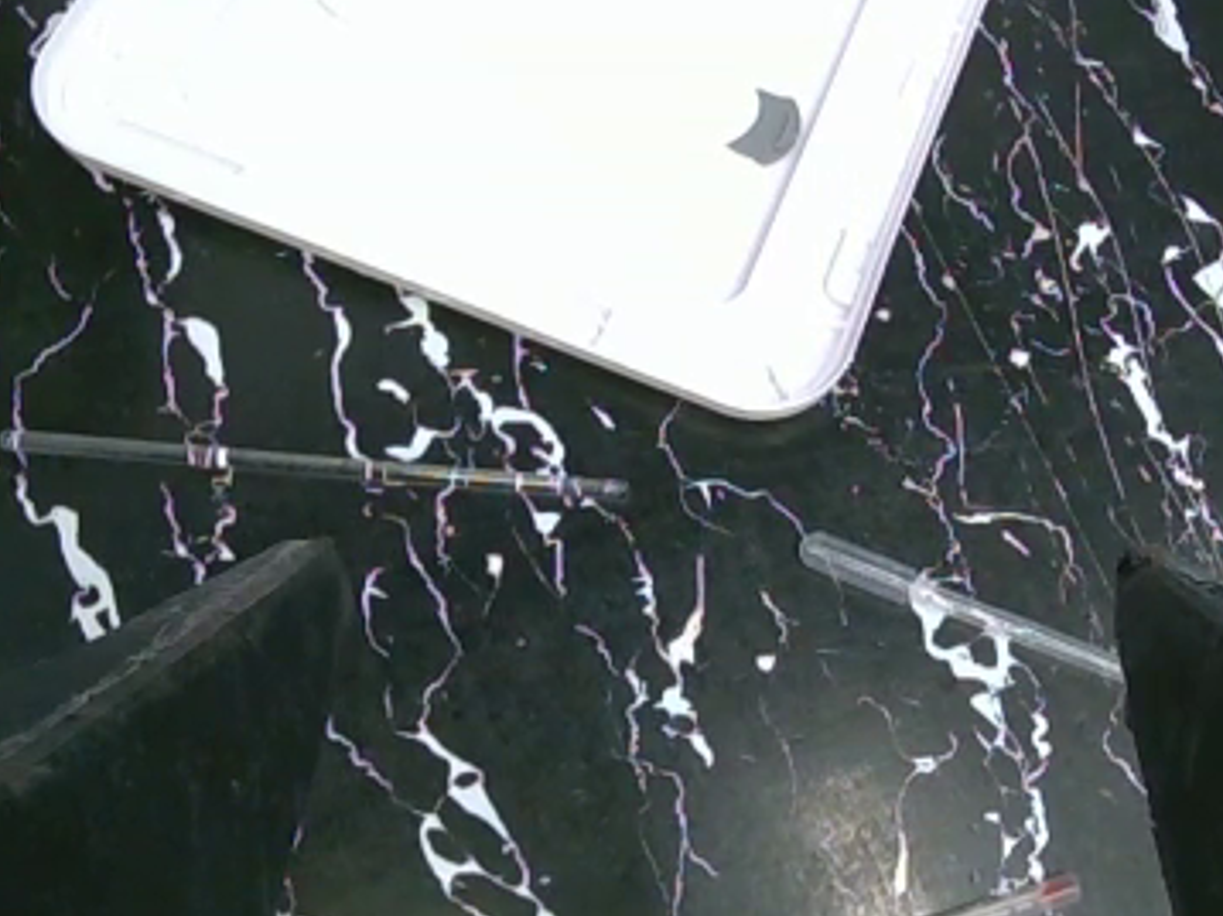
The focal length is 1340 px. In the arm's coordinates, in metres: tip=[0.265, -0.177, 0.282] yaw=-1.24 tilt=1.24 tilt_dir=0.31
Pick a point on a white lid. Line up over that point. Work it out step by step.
White lid: at (609, 80)
Going straight down, the gripper lands at: (660, 791)
Error right in the image ≈ -0.028 m
Error up in the image ≈ 0.243 m
Image right, in the arm's axes = (cos(yaw), sin(yaw)) = (cos(-1.24), sin(-1.24)) = (0.325, -0.946)
Image up, in the arm's axes = (-sin(yaw), cos(yaw)) = (0.946, 0.325)
Move = error right · image right + error up · image up = -0.028 · (0.325, -0.946) + 0.243 · (0.946, 0.325) = (0.221, 0.105) m
New position = tip + move = (0.265, -0.177) + (0.221, 0.105) = (0.486, -0.072) m
Length of the move = √(0.221² + 0.105²) = 0.245 m
Lined up before moving (within 0.02 m)? 0.245 ≥ 0.02, so no
